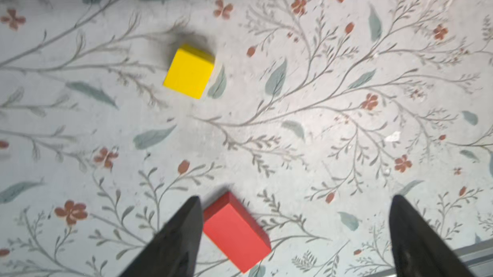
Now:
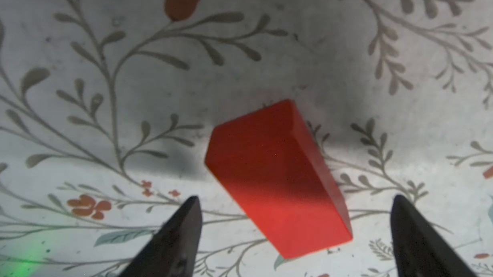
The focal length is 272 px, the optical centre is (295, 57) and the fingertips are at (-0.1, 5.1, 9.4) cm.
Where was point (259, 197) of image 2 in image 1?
[224, 239]
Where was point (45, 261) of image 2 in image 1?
out of view
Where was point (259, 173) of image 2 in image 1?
[221, 225]
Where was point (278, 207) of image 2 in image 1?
[232, 241]
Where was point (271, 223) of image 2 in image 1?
[231, 251]
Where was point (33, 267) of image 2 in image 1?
out of view
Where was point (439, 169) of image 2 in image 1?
[304, 204]
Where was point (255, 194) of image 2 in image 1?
[221, 237]
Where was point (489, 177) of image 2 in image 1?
[330, 202]
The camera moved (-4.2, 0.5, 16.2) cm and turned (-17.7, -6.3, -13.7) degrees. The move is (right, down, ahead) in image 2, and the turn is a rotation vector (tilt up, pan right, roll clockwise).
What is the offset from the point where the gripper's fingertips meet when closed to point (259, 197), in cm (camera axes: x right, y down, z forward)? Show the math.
Same point in image 1: (224, 239)
Lens distortion: small, but non-square pixels can throw off triangulation
Estimated depth ≈ 8.9 cm
Right of the camera ≈ -1.2 cm
Down from the camera ≈ 4.3 cm
Offset = (right, down, depth) - fingertips = (-1.2, 4.3, 8.9) - (-0.1, 5.1, 9.4) = (-1.1, -0.8, -0.5) cm
Between the fingers? yes
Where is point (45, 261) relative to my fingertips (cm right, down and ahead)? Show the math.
Same point in image 1: out of view, so can't triangulate
Estimated depth ≈ 12.8 cm
Right of the camera ≈ -11.9 cm
Down from the camera ≈ 9.0 cm
Offset = (right, down, depth) - fingertips = (-11.9, 9.0, 12.8) - (-0.1, 5.1, 9.4) = (-11.8, 3.9, 3.4) cm
Between the fingers? no
